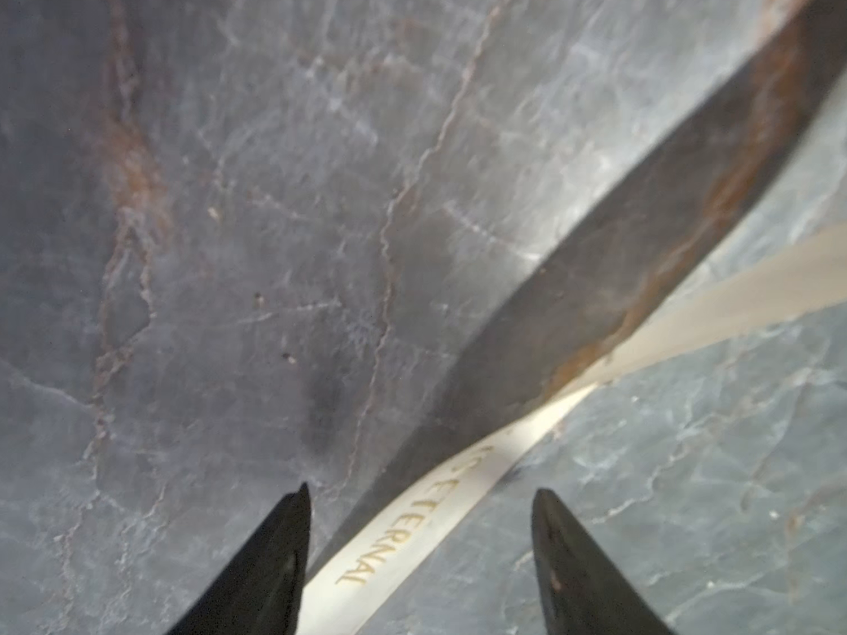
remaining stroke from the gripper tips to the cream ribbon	9 mm
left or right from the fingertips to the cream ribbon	right
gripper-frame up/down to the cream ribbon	up by 53 mm
